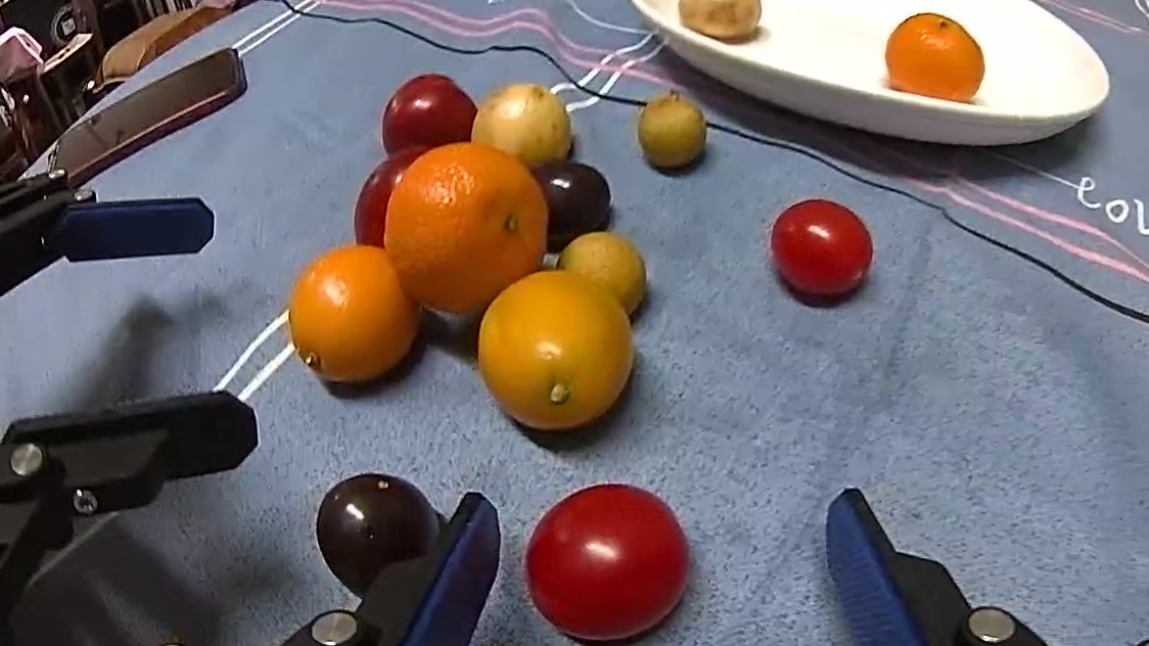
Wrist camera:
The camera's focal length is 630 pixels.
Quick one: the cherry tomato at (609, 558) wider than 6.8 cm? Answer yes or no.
no
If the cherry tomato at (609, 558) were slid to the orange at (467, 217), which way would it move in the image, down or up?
up
